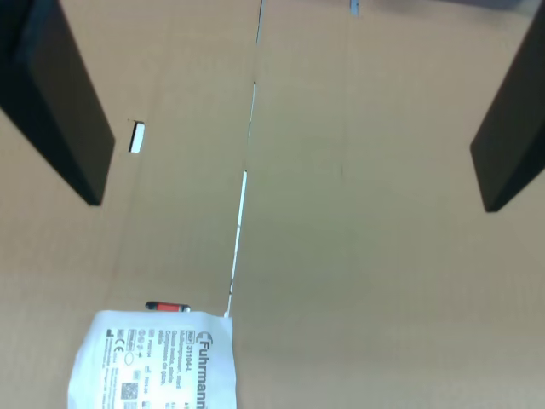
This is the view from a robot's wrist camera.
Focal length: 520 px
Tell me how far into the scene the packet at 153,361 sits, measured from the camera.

approximately 11.3 inches

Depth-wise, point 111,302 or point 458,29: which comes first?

point 111,302

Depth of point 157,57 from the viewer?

approximately 16.6 inches

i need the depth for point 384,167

approximately 15.8 inches

